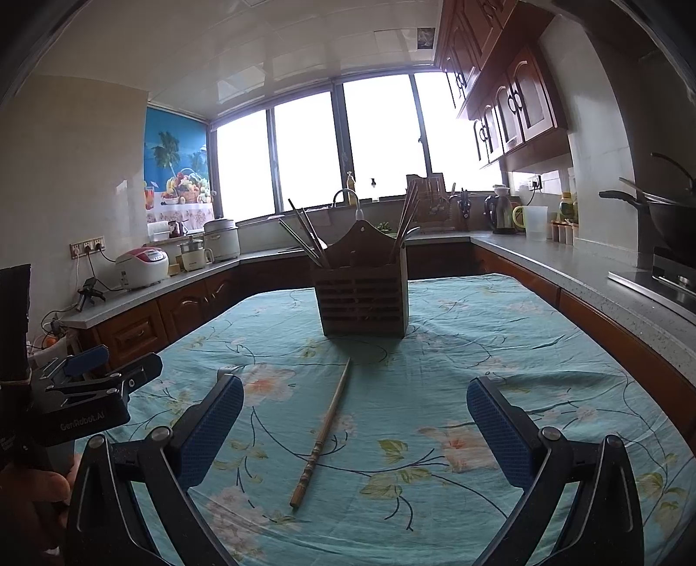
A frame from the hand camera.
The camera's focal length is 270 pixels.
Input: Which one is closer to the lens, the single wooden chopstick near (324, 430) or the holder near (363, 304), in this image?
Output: That's the single wooden chopstick.
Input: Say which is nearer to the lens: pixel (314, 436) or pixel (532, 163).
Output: It's pixel (314, 436).
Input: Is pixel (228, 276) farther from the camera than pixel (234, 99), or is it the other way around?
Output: Pixel (234, 99) is the more distant one.
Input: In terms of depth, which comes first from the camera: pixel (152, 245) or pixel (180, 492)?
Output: Pixel (180, 492) is nearer the lens.
